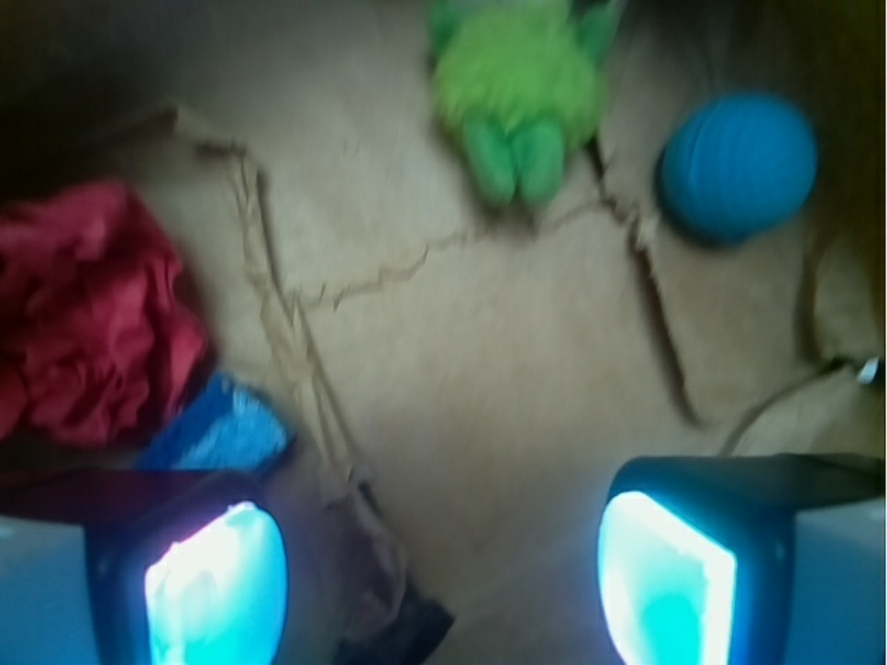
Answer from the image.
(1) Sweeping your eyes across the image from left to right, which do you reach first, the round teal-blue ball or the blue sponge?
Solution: The blue sponge.
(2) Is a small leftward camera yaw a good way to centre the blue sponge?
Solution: Yes.
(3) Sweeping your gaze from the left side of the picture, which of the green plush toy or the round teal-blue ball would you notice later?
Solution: The round teal-blue ball.
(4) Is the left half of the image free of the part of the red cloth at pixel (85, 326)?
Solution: No.
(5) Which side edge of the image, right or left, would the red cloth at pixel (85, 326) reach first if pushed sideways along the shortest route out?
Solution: Left.
